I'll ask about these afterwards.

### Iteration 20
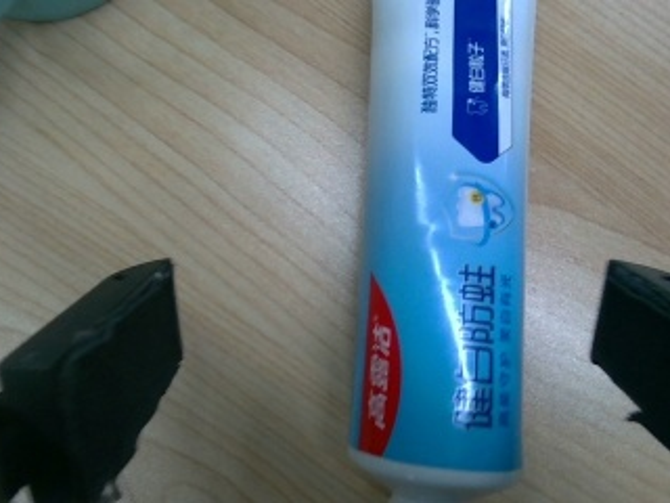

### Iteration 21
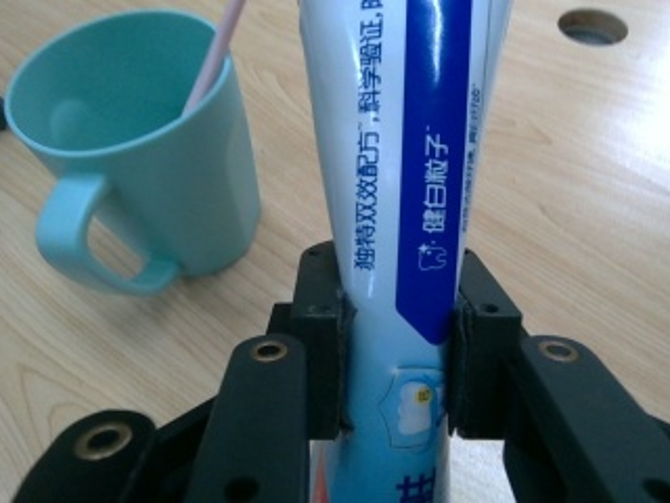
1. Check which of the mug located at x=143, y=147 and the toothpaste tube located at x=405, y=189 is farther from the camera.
the mug
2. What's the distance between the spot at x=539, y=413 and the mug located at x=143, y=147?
14.4 centimetres
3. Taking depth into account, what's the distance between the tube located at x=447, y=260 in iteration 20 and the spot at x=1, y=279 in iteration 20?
12.4 centimetres
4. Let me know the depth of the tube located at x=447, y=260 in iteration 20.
9.6 centimetres
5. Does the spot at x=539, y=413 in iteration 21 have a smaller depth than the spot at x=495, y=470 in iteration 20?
yes
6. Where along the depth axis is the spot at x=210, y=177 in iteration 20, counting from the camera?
13.4 centimetres
